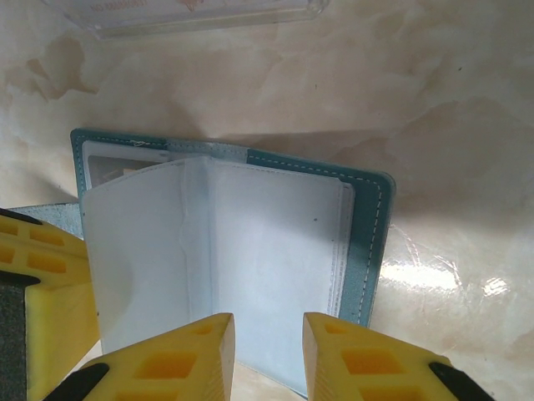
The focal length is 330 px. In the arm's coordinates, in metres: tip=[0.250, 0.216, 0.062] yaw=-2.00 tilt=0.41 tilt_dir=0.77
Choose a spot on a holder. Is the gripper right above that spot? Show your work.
Holder: at (367, 251)
Where the gripper would land: (312, 256)
Gap right in the image ≈ 0.022 m
Gap up in the image ≈ 0.006 m
Image right, in the arm's axes = (cos(yaw), sin(yaw)) = (cos(-2.00), sin(-2.00)) = (-0.416, -0.909)
Image up, in the arm's axes = (-sin(yaw), cos(yaw)) = (0.909, -0.416)
Move = gap right × image right + gap up × image up = 0.022 × (-0.416, -0.909) + 0.006 × (0.909, -0.416) = (-0.004, -0.022) m
New position = tip + move = (0.250, 0.216) + (-0.004, -0.022) = (0.246, 0.194) m
Length of the move = √((-0.004)² + (-0.022)²) = 0.022 m
Lined up (within 0.02 m)? 0.022 ≥ 0.02, so no
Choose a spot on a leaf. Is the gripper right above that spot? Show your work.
Leaf: at (143, 260)
Where the gripper would land: (312, 256)
Gap right in the image ≈ -0.051 m
Gap up in the image ≈ 0.008 m
Image right, in the arm's axes = (cos(yaw), sin(yaw)) = (cos(-2.00), sin(-2.00)) = (-0.416, -0.909)
Image up, in the arm's axes = (-sin(yaw), cos(yaw)) = (0.909, -0.416)
Move = gap right × image right + gap up × image up = -0.051 × (-0.416, -0.909) + 0.008 × (0.909, -0.416) = (0.028, 0.043) m
New position = tip + move = (0.250, 0.216) + (0.028, 0.043) = (0.278, 0.259) m
Length of the move = √(0.028² + 0.043²) = 0.051 m
Lined up (within 0.02 m)? 0.051 ≥ 0.02, so no
